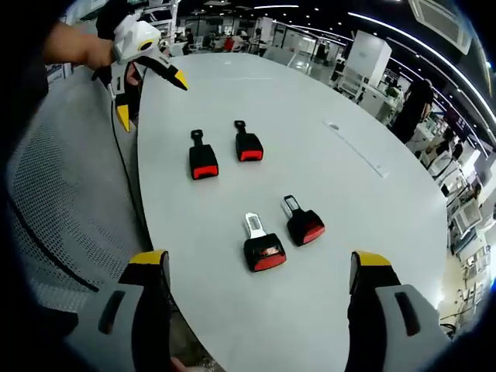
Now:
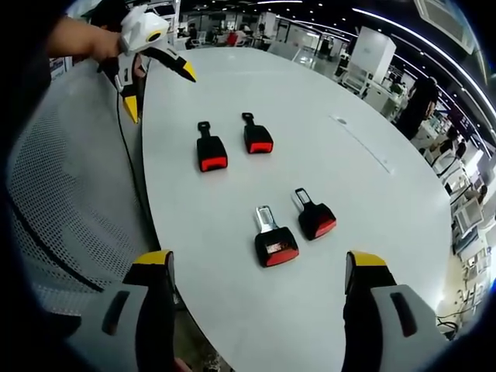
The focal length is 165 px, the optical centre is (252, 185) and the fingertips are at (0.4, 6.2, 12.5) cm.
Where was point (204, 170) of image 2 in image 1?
[195, 178]
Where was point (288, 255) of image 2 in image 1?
[276, 260]
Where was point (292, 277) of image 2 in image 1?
[281, 283]
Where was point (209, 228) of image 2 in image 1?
[200, 234]
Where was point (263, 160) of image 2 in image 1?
[253, 168]
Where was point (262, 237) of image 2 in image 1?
[251, 243]
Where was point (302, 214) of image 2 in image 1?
[291, 220]
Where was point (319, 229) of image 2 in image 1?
[307, 235]
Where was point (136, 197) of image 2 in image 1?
[132, 205]
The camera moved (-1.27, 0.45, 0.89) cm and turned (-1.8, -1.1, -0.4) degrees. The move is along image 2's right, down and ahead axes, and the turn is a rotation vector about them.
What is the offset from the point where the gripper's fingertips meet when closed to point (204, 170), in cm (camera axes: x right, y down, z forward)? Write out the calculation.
Match in image 1: (195, 178)
Lens distortion: small
With the camera's turn undone = (195, 178) rotated by (1.8, 1.1, 0.4) degrees = (198, 172)
Disparity in x = 198 - 204 = -6 px, too small to triangulate
Depth by eye ≈ 30.5 cm
Right of the camera ≈ -9.4 cm
Down from the camera ≈ -2.9 cm
From the fingertips = (right, down, depth) - fingertips = (-9.4, -2.9, 30.5) - (0.4, 6.2, 12.5) = (-9.8, -9.1, 18.0) cm
Between the fingers? no
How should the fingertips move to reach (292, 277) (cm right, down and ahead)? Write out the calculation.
Match in image 1: (281, 283)
Lens distortion: too large to triangulate
Depth by eye ≈ 21.6 cm
Right of the camera ≈ 6.0 cm
Down from the camera ≈ 14.0 cm
From the fingertips = (right, down, depth) - fingertips = (6.0, 14.0, 21.6) - (0.4, 6.2, 12.5) = (5.6, 7.8, 9.1) cm
Between the fingers? no
